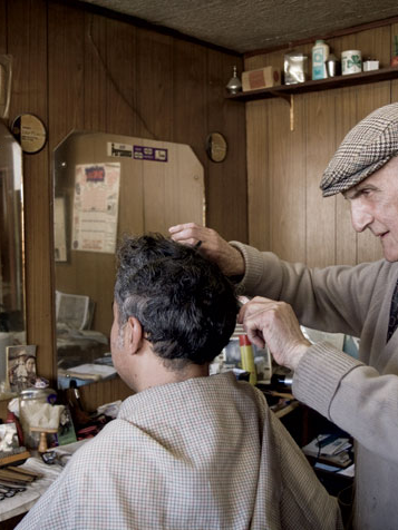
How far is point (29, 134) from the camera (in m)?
2.582
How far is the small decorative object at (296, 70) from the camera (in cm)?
343.6
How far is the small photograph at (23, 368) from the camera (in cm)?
255.5
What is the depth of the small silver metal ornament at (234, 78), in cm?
355.3
